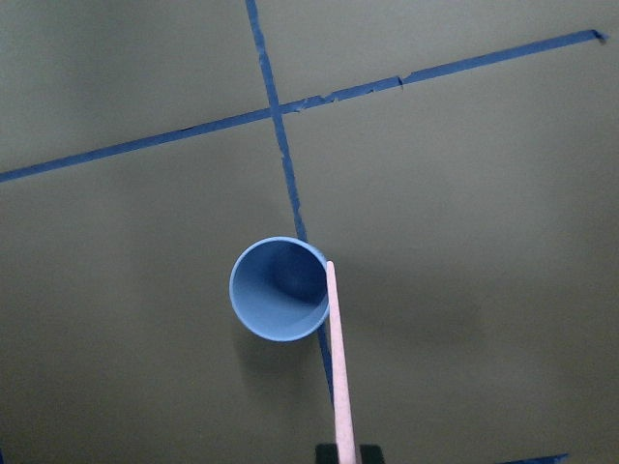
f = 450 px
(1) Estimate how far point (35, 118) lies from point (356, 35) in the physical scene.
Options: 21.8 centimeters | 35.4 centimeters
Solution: 35.4 centimeters
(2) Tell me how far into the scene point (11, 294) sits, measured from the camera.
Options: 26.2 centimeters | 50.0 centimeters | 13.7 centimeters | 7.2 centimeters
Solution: 50.0 centimeters
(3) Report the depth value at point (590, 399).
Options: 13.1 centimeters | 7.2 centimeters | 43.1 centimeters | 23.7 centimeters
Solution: 43.1 centimeters
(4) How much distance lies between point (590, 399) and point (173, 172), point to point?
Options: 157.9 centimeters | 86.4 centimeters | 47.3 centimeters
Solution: 47.3 centimeters
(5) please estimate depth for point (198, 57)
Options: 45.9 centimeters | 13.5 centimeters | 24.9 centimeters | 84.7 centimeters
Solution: 45.9 centimeters
